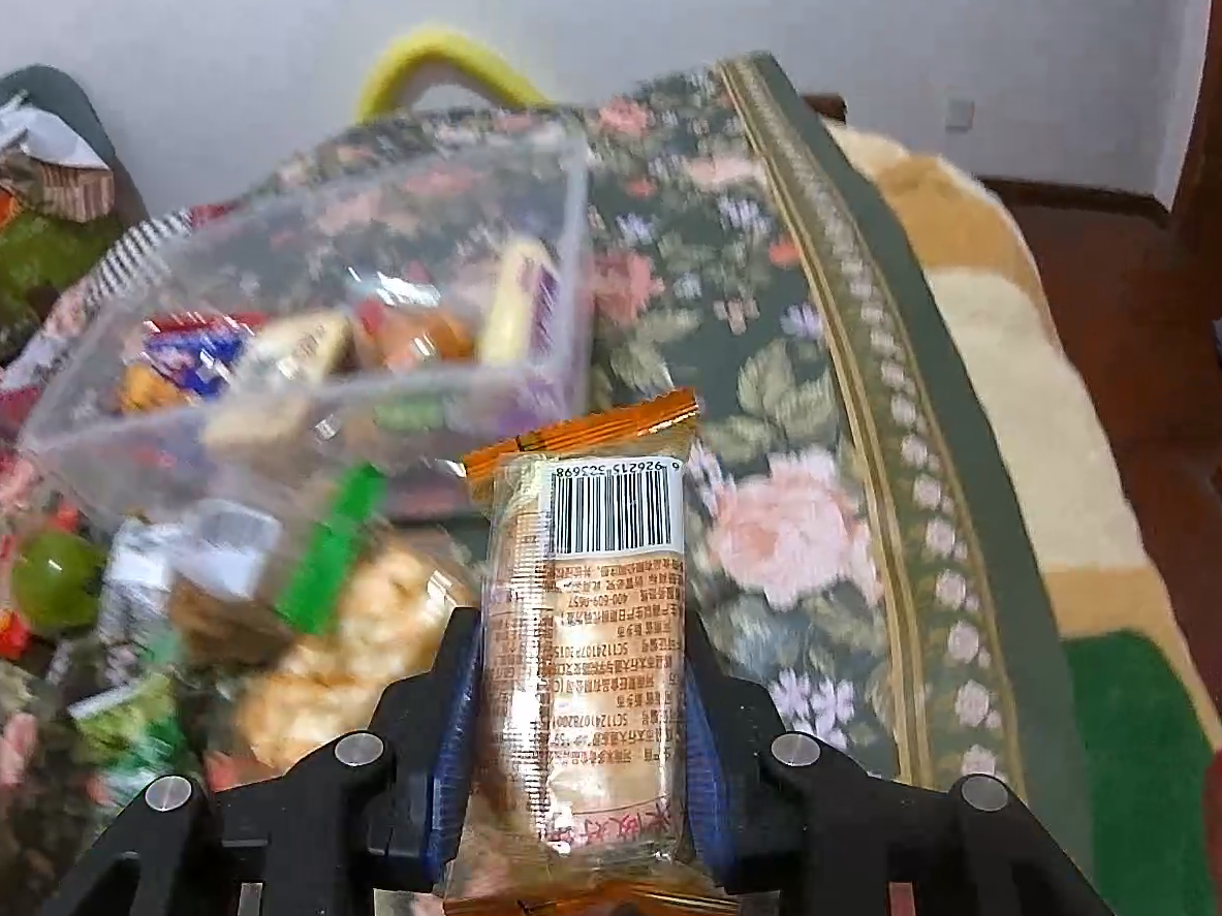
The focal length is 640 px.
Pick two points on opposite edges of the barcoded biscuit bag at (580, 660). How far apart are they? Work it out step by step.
Actual size: about 3.3 cm
Opposite edges: (484, 660), (683, 661)
Size in pixels = sqrt((683 - 484)^2 + (661 - 660)^2) = 199 px
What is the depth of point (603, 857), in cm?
8.5
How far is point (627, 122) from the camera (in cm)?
47.9
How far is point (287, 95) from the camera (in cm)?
121.2
